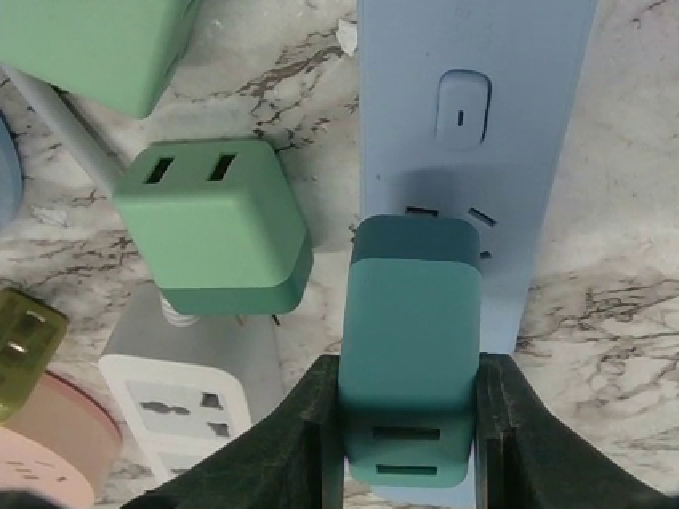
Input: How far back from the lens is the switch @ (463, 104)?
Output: about 0.141 m
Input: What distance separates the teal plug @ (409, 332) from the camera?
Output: about 0.130 m
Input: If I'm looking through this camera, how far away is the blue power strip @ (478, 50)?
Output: about 0.132 m
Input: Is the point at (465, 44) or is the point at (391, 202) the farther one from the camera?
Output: the point at (391, 202)
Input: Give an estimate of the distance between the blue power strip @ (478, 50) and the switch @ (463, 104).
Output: about 0.013 m
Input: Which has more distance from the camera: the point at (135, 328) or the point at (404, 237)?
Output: the point at (135, 328)
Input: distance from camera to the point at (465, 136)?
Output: about 0.147 m
